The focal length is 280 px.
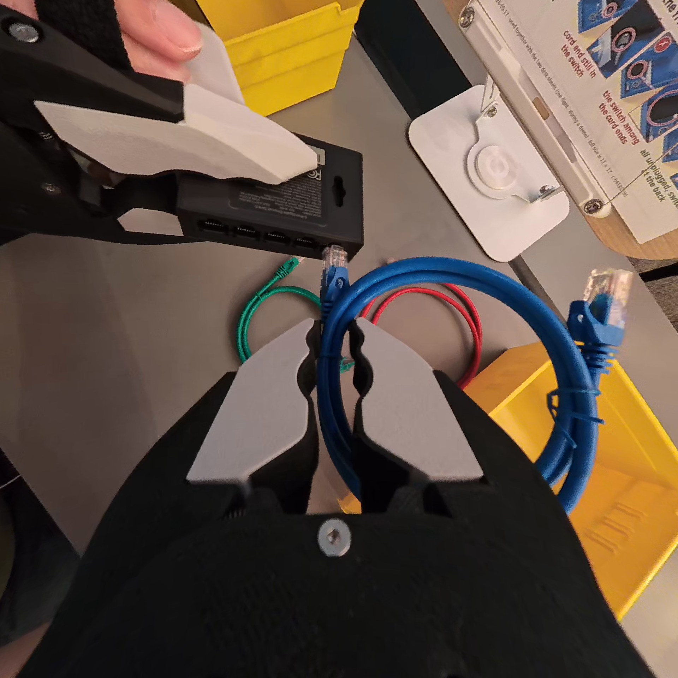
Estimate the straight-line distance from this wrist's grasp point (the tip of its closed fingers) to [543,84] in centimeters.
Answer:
28.0

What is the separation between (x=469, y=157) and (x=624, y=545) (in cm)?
47.7

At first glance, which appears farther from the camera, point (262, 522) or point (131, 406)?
point (131, 406)

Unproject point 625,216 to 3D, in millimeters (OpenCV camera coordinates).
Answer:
(242, -103, 241)

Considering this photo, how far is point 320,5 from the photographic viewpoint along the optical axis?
31.4 centimetres

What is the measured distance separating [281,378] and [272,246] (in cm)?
7.6

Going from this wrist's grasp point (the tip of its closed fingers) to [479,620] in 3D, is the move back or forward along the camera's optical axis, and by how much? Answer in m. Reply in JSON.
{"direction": "back", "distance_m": 0.104}

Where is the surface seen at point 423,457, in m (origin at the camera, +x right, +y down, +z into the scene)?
(0.020, 0.028, 0.068)

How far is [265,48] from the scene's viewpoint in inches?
10.21

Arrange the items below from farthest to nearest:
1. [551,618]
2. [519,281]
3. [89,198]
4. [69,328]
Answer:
1. [519,281]
2. [69,328]
3. [89,198]
4. [551,618]

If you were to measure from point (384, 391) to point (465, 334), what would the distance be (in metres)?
0.32

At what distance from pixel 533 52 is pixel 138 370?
453 millimetres

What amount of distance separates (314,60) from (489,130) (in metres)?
0.25

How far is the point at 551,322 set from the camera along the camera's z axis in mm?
111

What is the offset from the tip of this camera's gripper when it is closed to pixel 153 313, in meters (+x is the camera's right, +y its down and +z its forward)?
(-0.194, -0.020, 0.155)

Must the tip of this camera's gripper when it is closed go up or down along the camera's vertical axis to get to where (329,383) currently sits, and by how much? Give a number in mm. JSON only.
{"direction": "down", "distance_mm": 27}

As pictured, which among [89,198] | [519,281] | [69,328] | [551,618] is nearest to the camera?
[551,618]

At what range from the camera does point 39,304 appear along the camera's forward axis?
0.28m

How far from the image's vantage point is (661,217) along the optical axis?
229mm

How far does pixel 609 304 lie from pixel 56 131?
20.3 centimetres

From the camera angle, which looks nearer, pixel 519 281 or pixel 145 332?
pixel 145 332

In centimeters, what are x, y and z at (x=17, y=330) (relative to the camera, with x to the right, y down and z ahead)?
(-31.2, -0.8, 27.6)

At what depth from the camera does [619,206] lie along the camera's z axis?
0.24 m

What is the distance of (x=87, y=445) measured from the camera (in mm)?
276

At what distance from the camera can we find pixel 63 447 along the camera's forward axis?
0.894 feet

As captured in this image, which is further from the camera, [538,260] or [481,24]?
[538,260]

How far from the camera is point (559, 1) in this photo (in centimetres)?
21.1
